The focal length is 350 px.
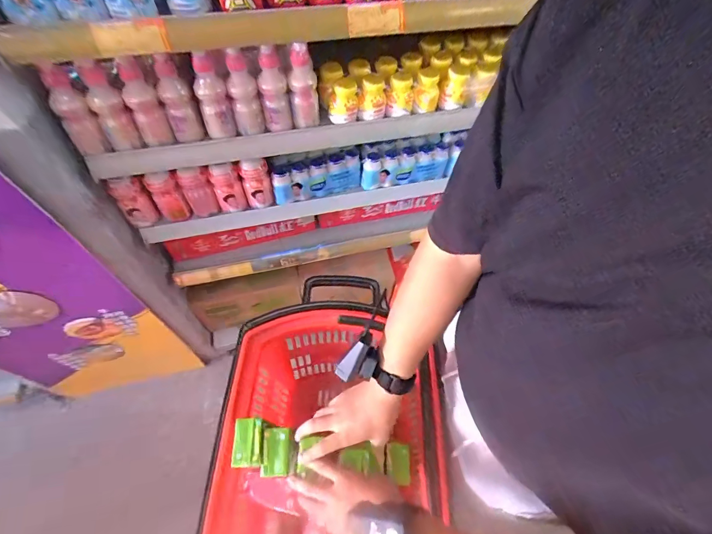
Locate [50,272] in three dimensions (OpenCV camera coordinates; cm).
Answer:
(-62.7, 1.2, 72.8)

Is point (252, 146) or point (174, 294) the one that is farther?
point (174, 294)

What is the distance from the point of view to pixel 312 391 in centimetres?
85.3

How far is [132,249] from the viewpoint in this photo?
0.779 m

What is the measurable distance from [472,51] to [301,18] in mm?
449

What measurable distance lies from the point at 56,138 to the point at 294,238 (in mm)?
567

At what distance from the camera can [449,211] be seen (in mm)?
363

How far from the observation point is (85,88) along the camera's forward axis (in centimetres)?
52.0

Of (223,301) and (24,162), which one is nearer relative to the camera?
(24,162)

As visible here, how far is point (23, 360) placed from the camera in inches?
38.23

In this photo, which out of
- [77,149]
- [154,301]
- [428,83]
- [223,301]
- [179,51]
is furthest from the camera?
[223,301]

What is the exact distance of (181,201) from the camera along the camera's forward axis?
750 millimetres

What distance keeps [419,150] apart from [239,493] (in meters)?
0.776

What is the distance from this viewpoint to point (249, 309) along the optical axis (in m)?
1.191

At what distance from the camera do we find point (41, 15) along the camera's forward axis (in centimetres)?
43.3

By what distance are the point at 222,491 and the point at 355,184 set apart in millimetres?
675

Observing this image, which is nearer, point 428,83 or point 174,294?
point 428,83

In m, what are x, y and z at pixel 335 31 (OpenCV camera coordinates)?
(-0.034, -0.391, 0.590)

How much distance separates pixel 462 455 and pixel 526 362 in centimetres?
29.7

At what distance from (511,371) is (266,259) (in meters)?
0.753

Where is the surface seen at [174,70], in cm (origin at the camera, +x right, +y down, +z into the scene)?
(-26.9, -29.3, 52.8)

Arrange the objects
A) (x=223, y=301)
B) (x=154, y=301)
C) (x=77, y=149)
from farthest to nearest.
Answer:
(x=223, y=301) > (x=154, y=301) > (x=77, y=149)

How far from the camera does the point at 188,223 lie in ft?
2.570
